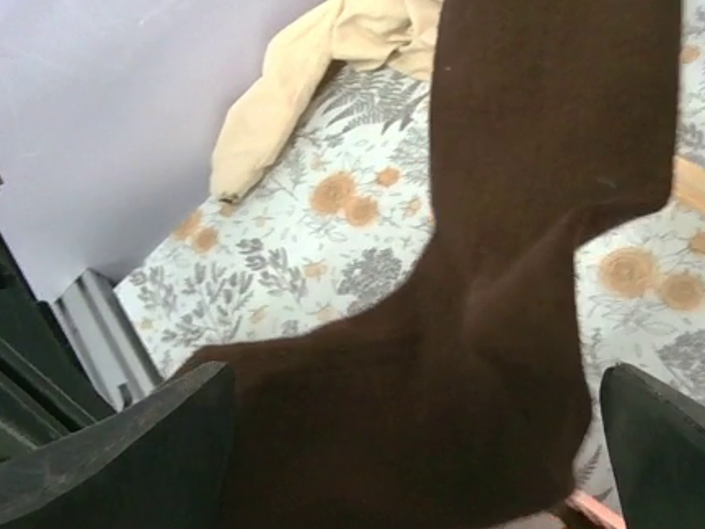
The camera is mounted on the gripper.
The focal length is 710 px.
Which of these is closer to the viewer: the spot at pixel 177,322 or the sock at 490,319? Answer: The sock at 490,319.
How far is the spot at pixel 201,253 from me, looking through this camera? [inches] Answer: Around 27.5 in.
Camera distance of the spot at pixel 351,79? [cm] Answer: Around 71.2 cm.
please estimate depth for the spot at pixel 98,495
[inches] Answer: Around 3.6 in.
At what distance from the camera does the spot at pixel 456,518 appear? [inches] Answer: Around 5.8 in.
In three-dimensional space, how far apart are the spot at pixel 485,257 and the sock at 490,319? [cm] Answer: Around 1.6 cm.
